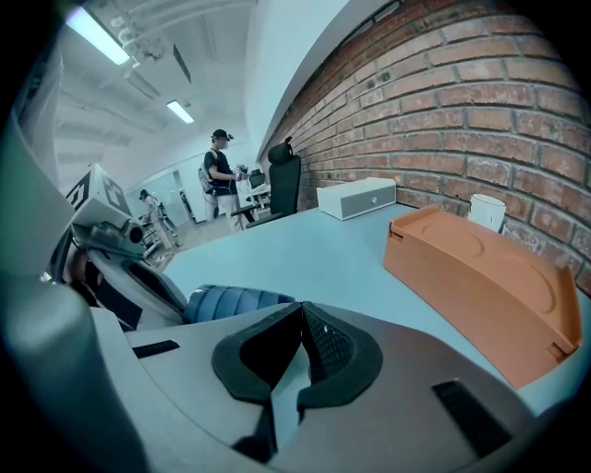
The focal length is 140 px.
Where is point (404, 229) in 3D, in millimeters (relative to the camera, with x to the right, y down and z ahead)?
(126, -7, 148)

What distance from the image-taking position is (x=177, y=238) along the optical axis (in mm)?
3288

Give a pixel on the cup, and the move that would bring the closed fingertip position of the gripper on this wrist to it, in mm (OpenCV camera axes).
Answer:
[236,300], offset (-42, -3, -11)

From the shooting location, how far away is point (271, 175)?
118.1 centimetres

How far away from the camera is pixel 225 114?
113.47 inches

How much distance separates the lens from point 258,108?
1.364 meters

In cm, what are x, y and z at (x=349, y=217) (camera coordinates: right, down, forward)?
(13.7, -5.0, 38.0)

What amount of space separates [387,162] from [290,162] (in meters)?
0.667

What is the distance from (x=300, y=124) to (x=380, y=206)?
89.3cm

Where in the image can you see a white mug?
(487, 211)

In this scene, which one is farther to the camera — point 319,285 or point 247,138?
point 247,138

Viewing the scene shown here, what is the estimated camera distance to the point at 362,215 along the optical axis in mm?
382

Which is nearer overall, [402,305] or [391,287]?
[402,305]

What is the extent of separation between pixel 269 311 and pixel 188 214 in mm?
5105

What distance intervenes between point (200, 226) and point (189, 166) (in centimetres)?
183.8

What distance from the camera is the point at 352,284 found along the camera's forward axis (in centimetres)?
18.6

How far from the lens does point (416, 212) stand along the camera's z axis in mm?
168

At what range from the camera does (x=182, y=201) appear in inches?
138.33

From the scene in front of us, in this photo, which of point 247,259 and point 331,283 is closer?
point 331,283
